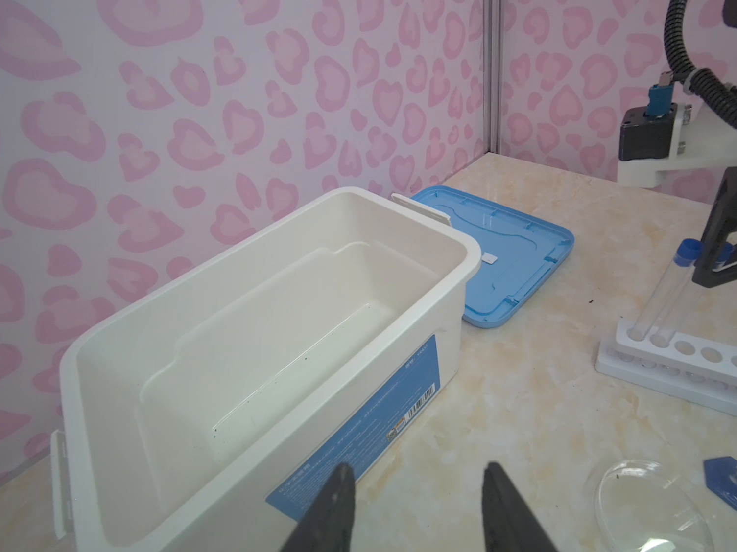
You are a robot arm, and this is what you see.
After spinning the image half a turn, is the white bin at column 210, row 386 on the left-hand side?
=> no
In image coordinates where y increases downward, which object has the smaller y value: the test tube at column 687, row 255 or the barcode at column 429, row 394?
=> the test tube
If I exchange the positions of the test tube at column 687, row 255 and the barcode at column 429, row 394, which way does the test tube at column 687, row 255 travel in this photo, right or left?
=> left
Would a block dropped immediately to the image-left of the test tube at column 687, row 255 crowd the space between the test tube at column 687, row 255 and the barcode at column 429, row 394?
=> yes
